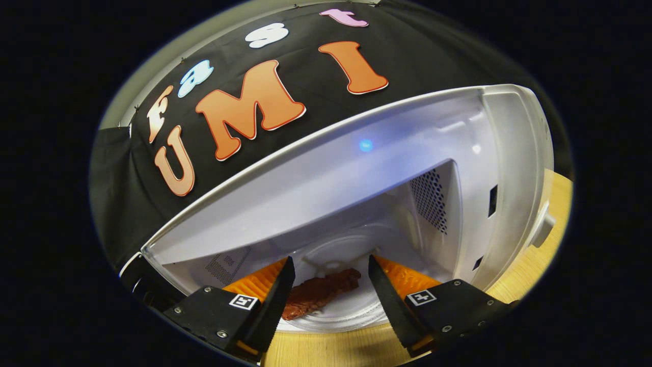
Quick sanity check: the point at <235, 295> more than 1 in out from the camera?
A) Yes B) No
A
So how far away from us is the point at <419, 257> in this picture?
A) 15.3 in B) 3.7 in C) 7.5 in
C
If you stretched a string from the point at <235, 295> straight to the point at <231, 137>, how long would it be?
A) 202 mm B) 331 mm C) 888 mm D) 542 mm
D
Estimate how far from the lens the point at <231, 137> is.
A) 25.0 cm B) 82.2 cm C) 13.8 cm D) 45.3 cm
D
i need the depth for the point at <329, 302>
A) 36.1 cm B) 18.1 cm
B
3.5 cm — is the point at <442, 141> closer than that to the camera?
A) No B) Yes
A
